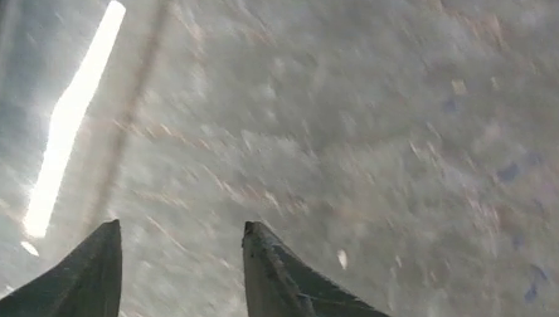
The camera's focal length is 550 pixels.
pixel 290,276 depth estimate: 0.102 metres.
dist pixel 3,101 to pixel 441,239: 0.180 metres.
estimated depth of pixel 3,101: 0.208 metres.
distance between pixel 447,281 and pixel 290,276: 0.130 metres.
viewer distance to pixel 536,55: 0.202 metres.
